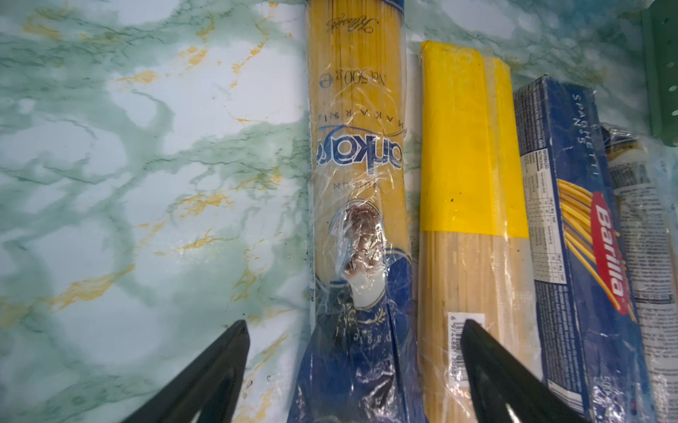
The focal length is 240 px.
Side of the dark blue Barilla pack with respect to the end effector: left or right? Answer in a sentence.
From the hand's current position, the dark blue Barilla pack is to the right.
How far ahead of the fingertips, along the approach axis, is the dark blue Barilla pack? Answer in a sentence.
The approach depth from the fingertips to the dark blue Barilla pack is about 2.1 inches.
